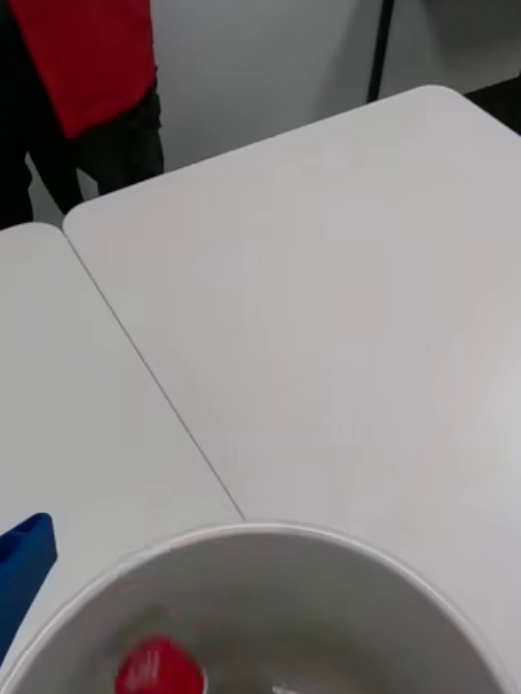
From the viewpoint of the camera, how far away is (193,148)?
1.83 m

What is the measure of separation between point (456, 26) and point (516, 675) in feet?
6.87

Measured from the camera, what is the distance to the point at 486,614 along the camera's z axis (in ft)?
1.53

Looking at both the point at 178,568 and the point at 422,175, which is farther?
the point at 422,175

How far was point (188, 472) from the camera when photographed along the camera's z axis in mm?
538

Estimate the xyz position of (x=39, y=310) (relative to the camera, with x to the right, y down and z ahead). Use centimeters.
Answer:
(-22.2, -3.7, 64.5)

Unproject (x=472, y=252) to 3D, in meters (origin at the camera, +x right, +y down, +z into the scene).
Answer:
(0.238, -0.107, 0.699)

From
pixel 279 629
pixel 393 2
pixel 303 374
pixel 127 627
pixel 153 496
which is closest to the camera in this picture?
pixel 127 627

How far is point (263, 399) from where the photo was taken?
0.58 metres

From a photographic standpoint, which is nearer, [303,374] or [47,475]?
[47,475]

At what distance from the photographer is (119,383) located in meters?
0.59

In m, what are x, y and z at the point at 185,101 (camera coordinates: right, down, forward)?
(-0.204, -0.666, 1.717)

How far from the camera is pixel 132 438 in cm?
55.8

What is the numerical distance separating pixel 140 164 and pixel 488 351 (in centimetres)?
61.2

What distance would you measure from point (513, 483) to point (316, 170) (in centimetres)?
44.9

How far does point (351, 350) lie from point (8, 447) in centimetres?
32.3

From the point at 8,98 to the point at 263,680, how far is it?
710mm

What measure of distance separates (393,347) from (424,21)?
1.72 metres

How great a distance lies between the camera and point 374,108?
2.880ft

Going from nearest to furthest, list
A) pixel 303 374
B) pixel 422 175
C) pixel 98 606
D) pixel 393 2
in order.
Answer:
1. pixel 98 606
2. pixel 303 374
3. pixel 422 175
4. pixel 393 2

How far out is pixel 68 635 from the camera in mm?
255

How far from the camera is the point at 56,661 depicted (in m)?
0.26
